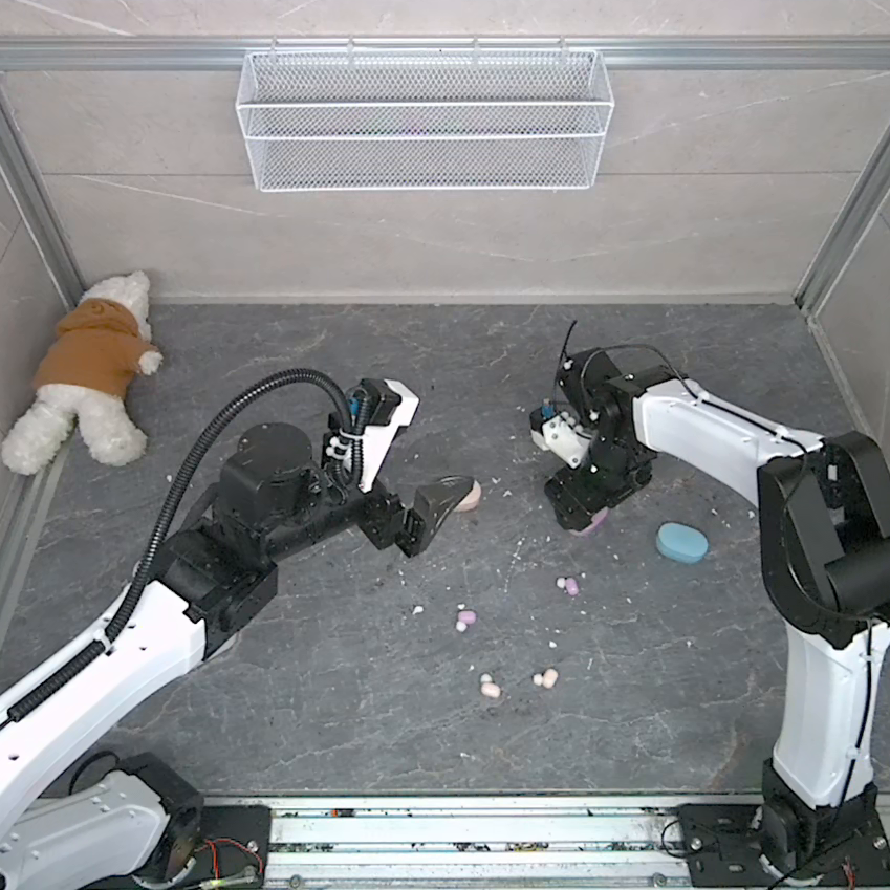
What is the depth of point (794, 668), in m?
0.616
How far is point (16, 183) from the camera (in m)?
1.052
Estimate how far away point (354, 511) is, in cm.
65.0
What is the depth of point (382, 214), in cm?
114.3
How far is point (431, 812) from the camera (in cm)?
78.2
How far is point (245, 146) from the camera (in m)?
0.908
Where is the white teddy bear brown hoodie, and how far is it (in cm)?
(95, 351), 107.0 cm
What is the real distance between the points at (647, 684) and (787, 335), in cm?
62.6
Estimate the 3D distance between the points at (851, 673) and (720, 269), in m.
0.778
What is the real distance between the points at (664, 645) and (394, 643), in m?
0.311
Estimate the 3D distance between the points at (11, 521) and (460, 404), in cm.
64.1
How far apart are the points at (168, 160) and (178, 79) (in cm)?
12.7
